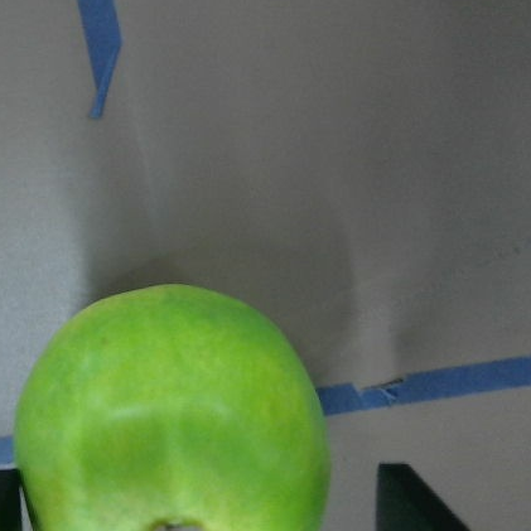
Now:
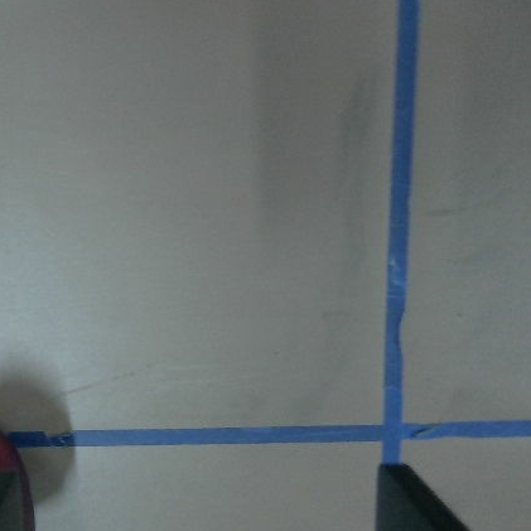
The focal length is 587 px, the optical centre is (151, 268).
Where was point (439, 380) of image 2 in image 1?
out of view
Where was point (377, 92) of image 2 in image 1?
out of view
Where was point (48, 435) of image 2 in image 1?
[361, 390]
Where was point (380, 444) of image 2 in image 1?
out of view
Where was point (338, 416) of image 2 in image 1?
out of view
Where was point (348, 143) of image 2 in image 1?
out of view
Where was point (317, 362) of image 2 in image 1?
out of view
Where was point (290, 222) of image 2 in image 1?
out of view
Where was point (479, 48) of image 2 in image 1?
out of view
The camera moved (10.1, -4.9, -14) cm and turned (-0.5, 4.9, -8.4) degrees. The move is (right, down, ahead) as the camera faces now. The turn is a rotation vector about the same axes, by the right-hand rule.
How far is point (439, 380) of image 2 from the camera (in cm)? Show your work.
Match in image 1: out of view, so can't triangulate
Depth ≈ 30.9 cm
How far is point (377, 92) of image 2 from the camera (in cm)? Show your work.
Match in image 1: out of view, so can't triangulate
Depth ≈ 27.7 cm
